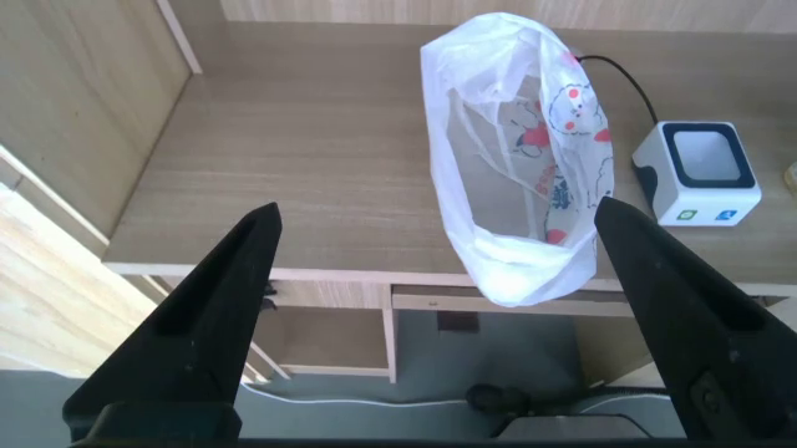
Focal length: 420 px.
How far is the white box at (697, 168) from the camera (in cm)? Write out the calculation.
True size ≈ 12.0 cm
Edge pixels: (697, 122), (697, 225)
Size in the image = 225 - 122 = 103 px
Distance = focal length · true size / size in the image = 420 · 12.0 / 103 = 48.9 cm
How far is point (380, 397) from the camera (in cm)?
104.4
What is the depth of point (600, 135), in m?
0.467
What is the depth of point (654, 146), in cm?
48.3
